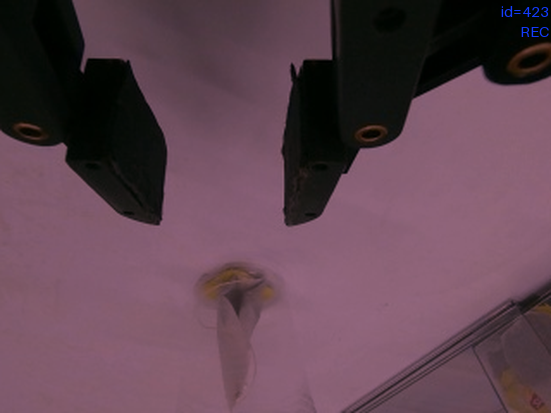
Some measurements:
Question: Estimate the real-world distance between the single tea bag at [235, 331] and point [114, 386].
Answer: That's roughly 6.2 inches.

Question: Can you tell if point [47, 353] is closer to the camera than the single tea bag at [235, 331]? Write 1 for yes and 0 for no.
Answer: 0

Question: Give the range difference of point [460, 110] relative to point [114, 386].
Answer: Approximately -4.7 inches.

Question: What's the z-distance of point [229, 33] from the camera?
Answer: Approximately 4.6 inches.

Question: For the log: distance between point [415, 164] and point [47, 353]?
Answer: Best guess: 9.5 inches.

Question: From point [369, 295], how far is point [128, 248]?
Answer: Roughly 5.4 inches.

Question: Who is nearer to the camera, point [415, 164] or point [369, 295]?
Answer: Point [415, 164], it seems.

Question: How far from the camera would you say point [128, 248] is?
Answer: I'd estimate 6.9 inches.

